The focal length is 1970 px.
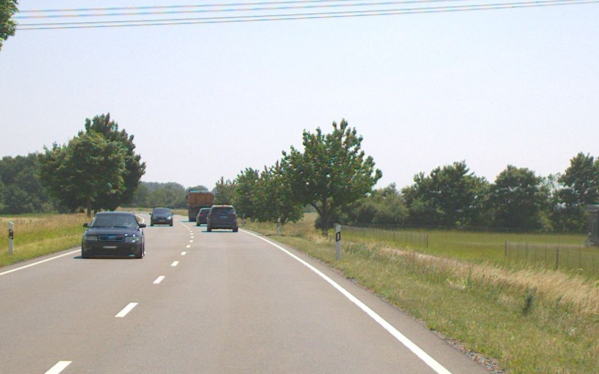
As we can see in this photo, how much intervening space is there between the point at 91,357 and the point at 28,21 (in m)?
23.1

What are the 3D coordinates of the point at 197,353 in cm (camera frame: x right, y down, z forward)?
(-103, 166, 1972)

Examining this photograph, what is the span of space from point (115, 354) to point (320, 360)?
207 cm

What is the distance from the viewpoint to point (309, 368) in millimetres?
18314

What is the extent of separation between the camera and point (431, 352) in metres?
20.4

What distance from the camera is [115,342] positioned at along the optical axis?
21.4m

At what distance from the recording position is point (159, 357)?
64.2ft

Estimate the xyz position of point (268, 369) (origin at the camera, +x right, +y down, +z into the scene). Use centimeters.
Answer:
(-29, 168, 1824)

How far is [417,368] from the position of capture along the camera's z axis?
18500 millimetres

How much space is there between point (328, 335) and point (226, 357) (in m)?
3.80

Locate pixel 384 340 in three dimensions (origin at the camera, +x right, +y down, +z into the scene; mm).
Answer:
(949, 1718, 22098)

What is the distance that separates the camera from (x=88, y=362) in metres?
18.6

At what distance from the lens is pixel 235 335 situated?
22.8 metres

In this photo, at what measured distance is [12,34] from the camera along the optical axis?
41.6 metres

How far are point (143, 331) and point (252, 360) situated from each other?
15.4ft

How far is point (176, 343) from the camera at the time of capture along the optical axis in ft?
70.3
